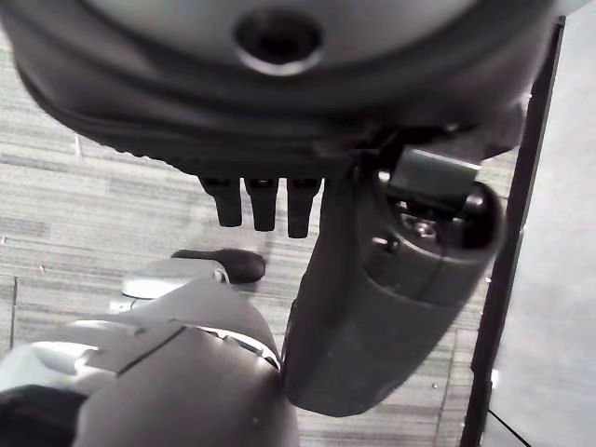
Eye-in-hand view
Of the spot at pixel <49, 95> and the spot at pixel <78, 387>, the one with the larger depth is the spot at pixel <78, 387>.
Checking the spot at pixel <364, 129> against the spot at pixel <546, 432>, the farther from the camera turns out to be the spot at pixel <546, 432>.
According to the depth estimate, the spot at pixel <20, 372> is 10.6 cm from the camera.
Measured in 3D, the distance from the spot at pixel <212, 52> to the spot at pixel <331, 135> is 2.5 cm.
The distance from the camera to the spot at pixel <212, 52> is 4.6 cm.
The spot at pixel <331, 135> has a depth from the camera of 5.7 cm.
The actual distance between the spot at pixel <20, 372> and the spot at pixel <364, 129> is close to 15.0 cm.
